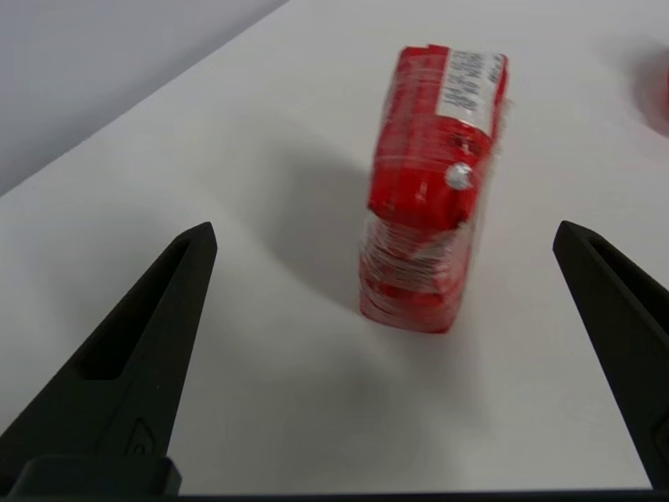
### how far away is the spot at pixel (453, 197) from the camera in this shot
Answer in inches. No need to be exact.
4 inches or so.

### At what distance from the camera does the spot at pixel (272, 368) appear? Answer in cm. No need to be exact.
Close to 17 centimetres.

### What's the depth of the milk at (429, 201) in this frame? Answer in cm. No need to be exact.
10 centimetres, roughly.

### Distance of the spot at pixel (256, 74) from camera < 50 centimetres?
Yes

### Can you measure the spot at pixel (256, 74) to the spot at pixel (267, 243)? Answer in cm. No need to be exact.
About 10 centimetres apart.

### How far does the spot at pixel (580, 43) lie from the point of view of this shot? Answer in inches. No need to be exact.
Maybe 9 inches.

